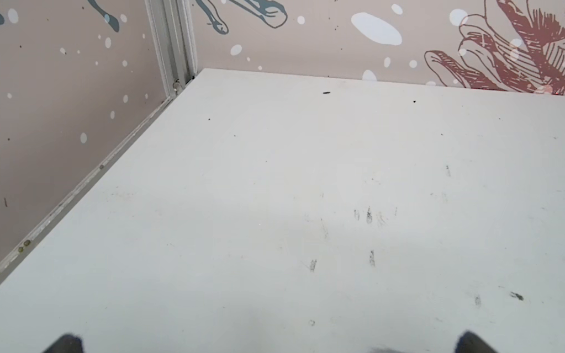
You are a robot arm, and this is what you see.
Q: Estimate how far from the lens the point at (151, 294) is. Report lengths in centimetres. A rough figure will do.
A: 24
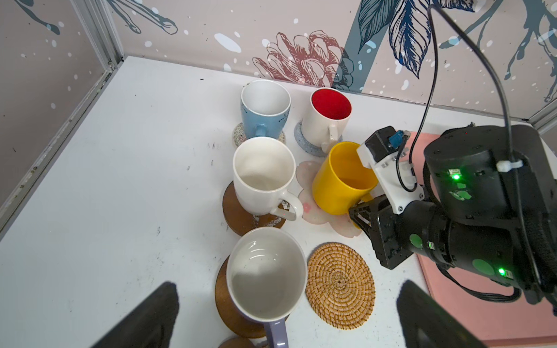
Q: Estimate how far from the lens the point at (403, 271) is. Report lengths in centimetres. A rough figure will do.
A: 37
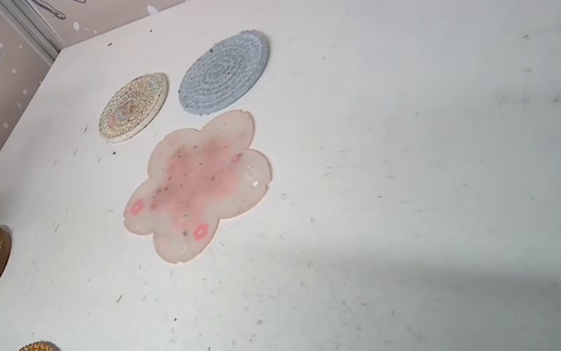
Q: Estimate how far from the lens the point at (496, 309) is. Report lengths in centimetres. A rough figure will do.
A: 25
